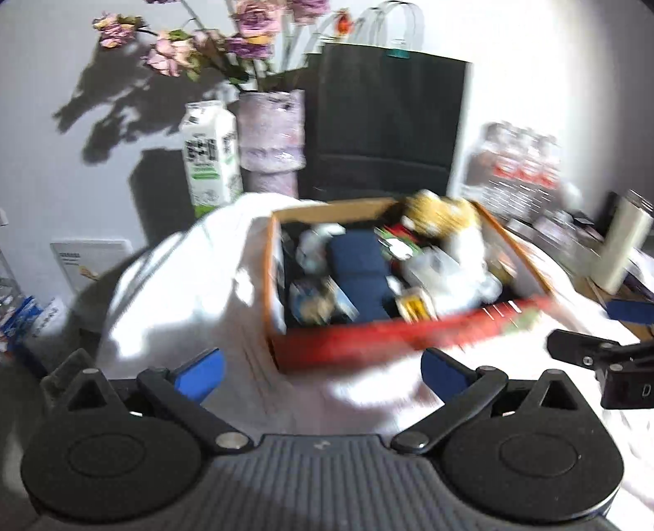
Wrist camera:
Range to point <356, 135> (meters)? 0.490
What is the distance between the camera and point <144, 351> (meters)? 0.288
Point <155, 112> to point <422, 343>, how far (meters)? 0.703
